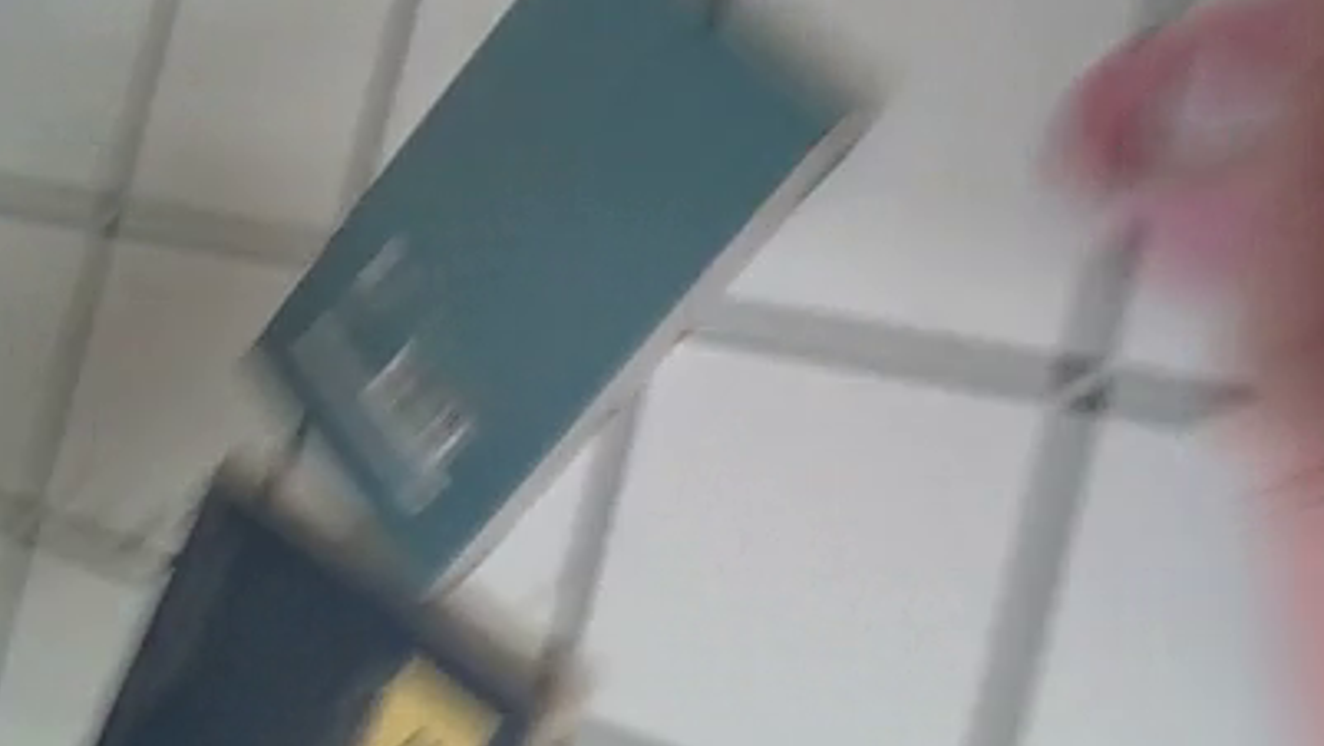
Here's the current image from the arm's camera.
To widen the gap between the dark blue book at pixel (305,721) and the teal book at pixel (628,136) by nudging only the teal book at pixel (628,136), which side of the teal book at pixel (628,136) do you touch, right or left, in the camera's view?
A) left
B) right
A) left
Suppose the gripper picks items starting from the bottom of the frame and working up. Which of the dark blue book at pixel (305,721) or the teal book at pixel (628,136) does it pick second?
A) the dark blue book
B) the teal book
B) the teal book
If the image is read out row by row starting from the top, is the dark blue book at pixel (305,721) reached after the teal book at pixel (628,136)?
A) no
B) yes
B) yes
